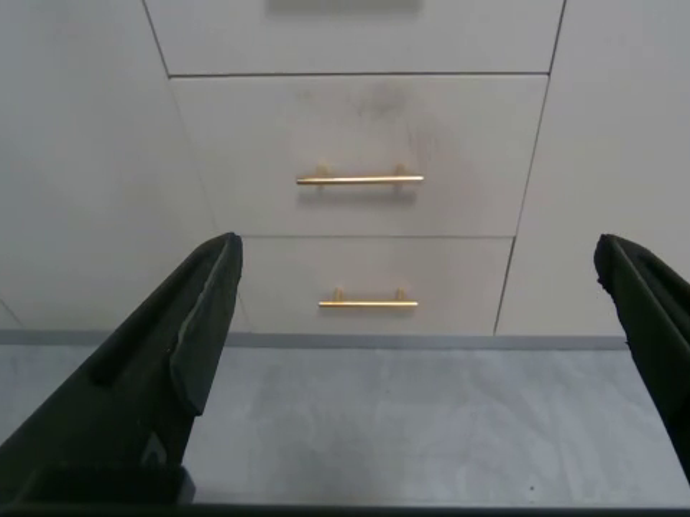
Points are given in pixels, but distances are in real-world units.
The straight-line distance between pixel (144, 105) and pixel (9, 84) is fourteen centimetres.
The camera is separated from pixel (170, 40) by forty-eight centimetres.
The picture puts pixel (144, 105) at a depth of fifty-three centimetres.
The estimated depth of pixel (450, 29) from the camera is forty-five centimetres.
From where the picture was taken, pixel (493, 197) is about fifty-nine centimetres away.
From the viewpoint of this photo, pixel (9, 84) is fifty-three centimetres away.
